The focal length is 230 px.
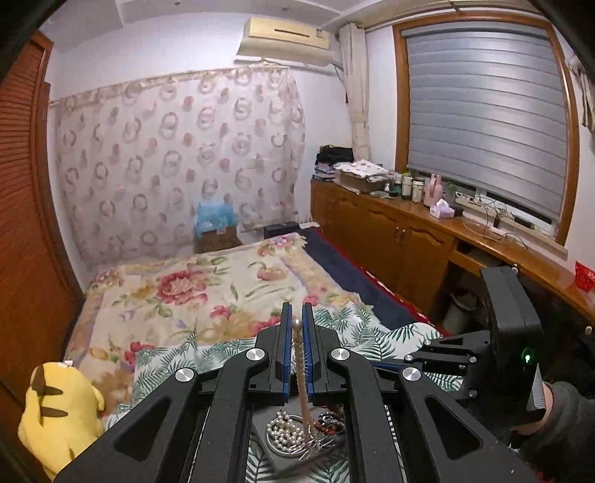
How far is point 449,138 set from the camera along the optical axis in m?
1.284

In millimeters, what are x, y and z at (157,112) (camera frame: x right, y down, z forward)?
(-1113, -1122, 1305)

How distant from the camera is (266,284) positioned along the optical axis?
106.2cm

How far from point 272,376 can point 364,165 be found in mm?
1939

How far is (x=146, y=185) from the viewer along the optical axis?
1.511m

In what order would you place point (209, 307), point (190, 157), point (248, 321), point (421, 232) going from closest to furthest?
point (248, 321), point (209, 307), point (421, 232), point (190, 157)

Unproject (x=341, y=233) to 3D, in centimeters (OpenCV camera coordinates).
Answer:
(39.6, -17.1, 200.3)

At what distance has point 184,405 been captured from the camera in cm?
5.1

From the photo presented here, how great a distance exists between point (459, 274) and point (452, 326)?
0.401 meters

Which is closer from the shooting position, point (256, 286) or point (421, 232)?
point (256, 286)

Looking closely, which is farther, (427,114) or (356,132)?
(356,132)

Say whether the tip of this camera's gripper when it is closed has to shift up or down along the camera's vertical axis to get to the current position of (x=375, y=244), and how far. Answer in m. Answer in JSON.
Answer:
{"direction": "up", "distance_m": 0.099}

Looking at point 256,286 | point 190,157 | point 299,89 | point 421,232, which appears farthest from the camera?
point 299,89

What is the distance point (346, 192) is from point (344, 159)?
0.407m

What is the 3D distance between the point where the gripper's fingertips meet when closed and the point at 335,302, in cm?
83.5

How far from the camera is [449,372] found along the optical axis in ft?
0.492

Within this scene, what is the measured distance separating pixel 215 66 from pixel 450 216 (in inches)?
83.97

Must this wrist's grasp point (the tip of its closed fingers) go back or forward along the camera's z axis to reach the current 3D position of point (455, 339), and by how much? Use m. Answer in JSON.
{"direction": "forward", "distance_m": 0.043}

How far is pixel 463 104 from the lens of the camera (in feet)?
3.448

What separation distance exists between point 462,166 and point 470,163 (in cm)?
7.3

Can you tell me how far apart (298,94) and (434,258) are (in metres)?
1.813

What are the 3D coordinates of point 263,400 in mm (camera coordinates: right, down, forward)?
(-12, 51, 67)

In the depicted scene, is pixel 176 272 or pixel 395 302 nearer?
pixel 395 302

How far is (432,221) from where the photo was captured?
1.191 metres

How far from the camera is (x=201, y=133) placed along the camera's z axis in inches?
62.10

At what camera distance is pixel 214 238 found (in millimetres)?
1746

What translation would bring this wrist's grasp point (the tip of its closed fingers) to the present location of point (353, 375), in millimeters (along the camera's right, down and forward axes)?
(19, 6, -64)
